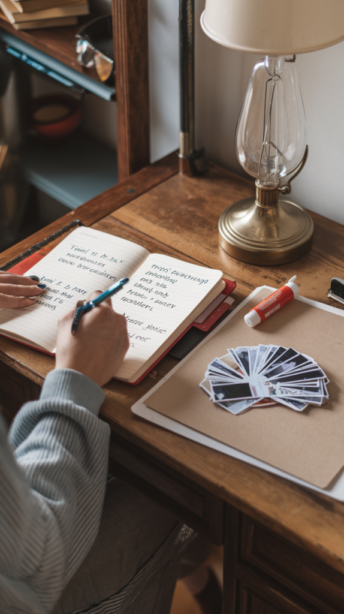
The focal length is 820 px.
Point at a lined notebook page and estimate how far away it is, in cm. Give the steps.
Location: (159, 304)
Endpoints: (116, 376), (187, 263)
Size in pixels = √((187 − 116)² + (376 − 263)²) = 133 px
Actual size ≈ 17.9 cm
Distance from the camera = focal length × actual size ÷ size in pixels = 820 × 17.9 ÷ 133 = 110.4 cm
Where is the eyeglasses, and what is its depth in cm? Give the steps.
Location: (97, 47)
Endpoints: (95, 19), (100, 80)
Size in pixels = √((100 − 95)² + (80 − 19)²) = 61 px
Actual size ≈ 10.1 cm
Distance from the camera = focal length × actual size ÷ size in pixels = 820 × 10.1 ÷ 61 = 135.8 cm
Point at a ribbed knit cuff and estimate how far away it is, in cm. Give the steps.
Location: (73, 389)
Endpoints: (45, 381), (104, 399)
Size in pixels = √((104 − 45)² + (399 − 381)²) = 62 px
Actual size ≈ 7.3 cm
Distance from the camera = focal length × actual size ÷ size in pixels = 820 × 7.3 ÷ 62 = 96.5 cm
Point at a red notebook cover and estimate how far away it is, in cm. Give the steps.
Location: (202, 326)
Endpoints: (8, 269), (216, 321)
Size in pixels = √((216 − 8)² + (321 − 269)²) = 214 px
Actual size ≈ 29.3 cm
Distance from the camera = focal length × actual size ÷ size in pixels = 820 × 29.3 ÷ 214 = 112.3 cm
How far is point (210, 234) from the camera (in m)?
1.246
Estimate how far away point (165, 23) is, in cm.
132.4
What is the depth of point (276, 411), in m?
0.976
